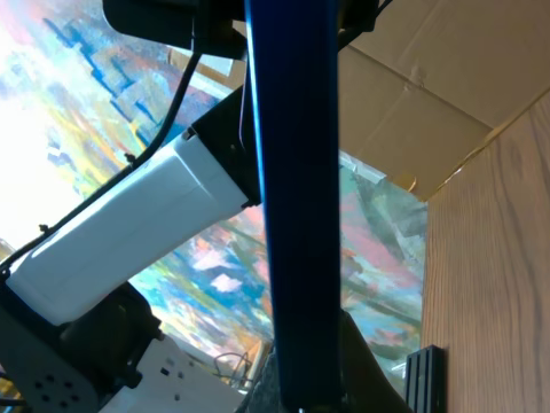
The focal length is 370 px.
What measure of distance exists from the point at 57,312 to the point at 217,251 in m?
0.975

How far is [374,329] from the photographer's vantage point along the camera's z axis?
1.267 m

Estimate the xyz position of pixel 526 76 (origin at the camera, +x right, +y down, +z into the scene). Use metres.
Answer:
(0.388, -0.201, 0.536)

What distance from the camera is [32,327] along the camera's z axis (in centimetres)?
27.6

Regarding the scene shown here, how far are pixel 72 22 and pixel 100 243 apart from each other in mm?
736

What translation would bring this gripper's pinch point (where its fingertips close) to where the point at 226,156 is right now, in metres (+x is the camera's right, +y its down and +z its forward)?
(-0.034, -0.062, 0.114)

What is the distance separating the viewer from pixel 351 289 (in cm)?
113.6

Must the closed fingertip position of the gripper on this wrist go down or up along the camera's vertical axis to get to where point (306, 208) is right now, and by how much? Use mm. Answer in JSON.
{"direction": "up", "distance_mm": 34}

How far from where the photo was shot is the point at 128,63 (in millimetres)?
812

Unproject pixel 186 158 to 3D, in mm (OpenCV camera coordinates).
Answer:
(-49, -26, 212)

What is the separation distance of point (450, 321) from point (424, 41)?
1.397 ft

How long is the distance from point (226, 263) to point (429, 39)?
3.091ft

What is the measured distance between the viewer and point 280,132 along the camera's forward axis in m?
0.050

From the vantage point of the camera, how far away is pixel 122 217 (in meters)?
0.234

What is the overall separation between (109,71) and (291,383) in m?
0.923

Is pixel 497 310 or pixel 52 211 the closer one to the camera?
pixel 497 310

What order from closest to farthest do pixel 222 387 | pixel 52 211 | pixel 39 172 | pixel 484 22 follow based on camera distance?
pixel 222 387, pixel 484 22, pixel 39 172, pixel 52 211

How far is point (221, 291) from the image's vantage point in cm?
143.4

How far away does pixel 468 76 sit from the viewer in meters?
0.572

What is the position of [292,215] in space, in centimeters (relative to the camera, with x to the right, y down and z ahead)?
(0.3, 0.1, 5.4)

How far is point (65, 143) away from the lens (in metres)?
1.088

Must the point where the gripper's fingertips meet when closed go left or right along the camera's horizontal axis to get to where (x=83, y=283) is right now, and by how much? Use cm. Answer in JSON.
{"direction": "left", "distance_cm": 13.6}

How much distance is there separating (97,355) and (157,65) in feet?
2.095

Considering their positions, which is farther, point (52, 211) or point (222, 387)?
point (52, 211)

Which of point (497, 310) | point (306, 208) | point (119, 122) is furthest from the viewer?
point (119, 122)

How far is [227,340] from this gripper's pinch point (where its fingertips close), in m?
1.775

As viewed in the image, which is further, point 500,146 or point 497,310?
point 500,146
